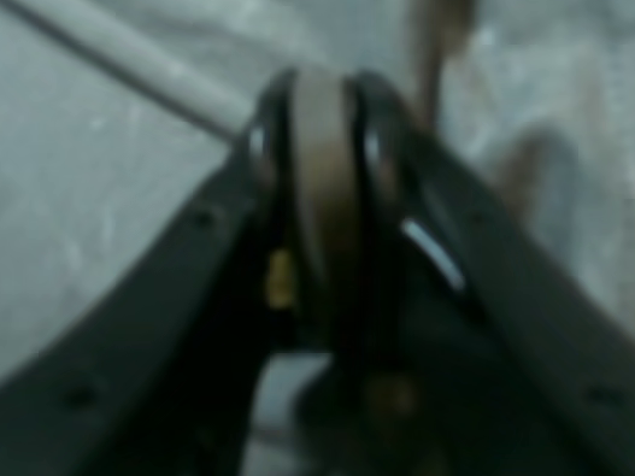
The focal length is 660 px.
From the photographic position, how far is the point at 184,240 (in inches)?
3.19

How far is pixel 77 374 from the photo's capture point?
0.061 metres

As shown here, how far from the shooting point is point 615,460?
51mm

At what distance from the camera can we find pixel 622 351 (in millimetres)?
63

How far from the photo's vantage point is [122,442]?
2.21 inches

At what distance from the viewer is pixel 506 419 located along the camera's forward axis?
6.5cm

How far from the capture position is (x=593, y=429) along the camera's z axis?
0.054 meters

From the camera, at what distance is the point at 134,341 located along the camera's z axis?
0.065 metres
